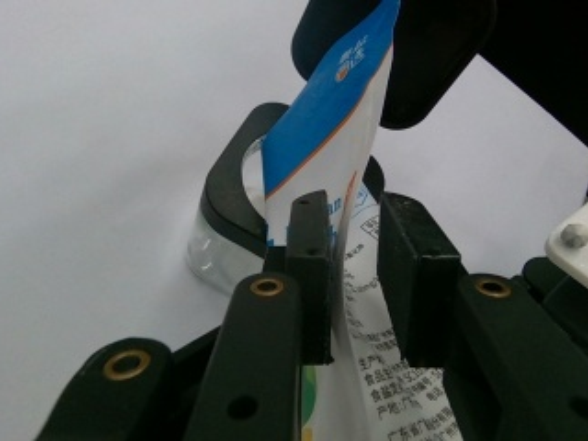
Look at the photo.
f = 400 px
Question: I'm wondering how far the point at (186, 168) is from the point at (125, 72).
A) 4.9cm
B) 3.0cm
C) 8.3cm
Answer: C

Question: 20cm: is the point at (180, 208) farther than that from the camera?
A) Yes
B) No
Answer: A

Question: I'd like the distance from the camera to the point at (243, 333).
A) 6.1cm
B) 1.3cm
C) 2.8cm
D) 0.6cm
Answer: A

